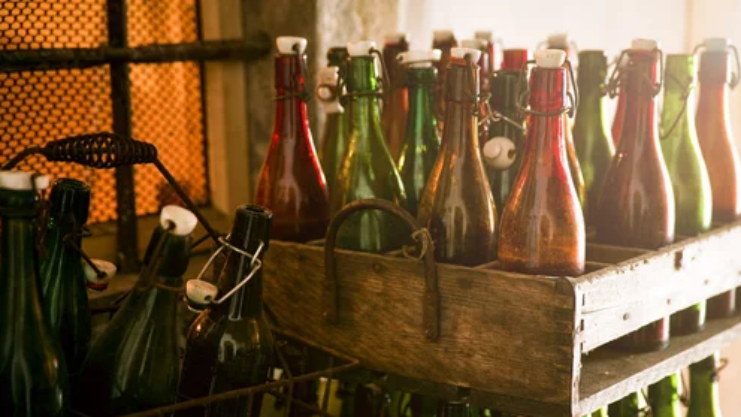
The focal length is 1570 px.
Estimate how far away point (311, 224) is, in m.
1.467
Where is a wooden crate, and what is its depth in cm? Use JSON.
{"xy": [520, 314], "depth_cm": 126.6}
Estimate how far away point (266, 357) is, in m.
1.307
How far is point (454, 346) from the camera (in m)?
1.313
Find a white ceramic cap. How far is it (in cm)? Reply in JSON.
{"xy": [17, 180], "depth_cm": 111.5}
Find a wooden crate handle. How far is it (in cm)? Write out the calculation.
Position in the image: (425, 256)
Opposite edges: (332, 221), (439, 307)
Apparent size = sqrt((439 - 332)^2 + (307 - 221)^2) = 137 px
Real size ≈ 11.5 cm
Depth = focal length * real size / apparent size = 1570 * 11.5 / 137 = 131.8 cm
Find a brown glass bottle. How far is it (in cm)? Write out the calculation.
Position in the image: (638, 181)
Opposite edges: (638, 41), (638, 348)
Apparent size = 348 - 41 = 307 px
Real size ≈ 28.1 cm
Depth = focal length * real size / apparent size = 1570 * 28.1 / 307 = 143.7 cm
